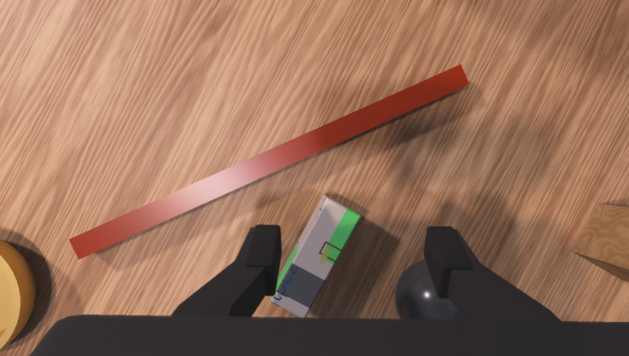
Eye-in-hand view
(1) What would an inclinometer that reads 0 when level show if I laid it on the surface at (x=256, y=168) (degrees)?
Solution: 0 degrees
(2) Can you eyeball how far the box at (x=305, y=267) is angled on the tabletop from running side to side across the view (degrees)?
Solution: 61 degrees
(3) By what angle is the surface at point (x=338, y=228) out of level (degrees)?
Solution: 0 degrees
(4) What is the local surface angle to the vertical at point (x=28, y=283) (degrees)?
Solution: 9 degrees
